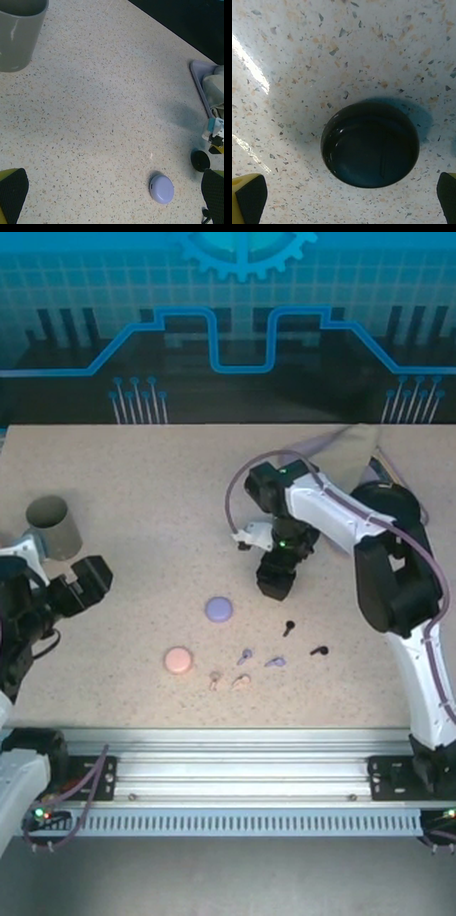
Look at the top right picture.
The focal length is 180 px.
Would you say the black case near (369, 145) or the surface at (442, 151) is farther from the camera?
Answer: the surface at (442, 151)
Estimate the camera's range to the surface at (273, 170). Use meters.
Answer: 0.124 meters
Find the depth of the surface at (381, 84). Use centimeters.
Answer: 8.8 centimeters
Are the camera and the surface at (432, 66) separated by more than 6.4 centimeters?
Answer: yes
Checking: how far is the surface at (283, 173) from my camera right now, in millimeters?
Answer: 125 millimeters
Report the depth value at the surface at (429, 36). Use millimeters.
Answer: 76 millimeters
